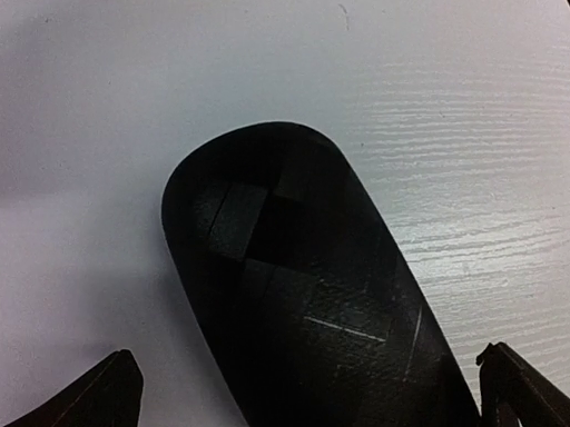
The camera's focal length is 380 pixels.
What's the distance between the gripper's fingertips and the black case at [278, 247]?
3.7 centimeters
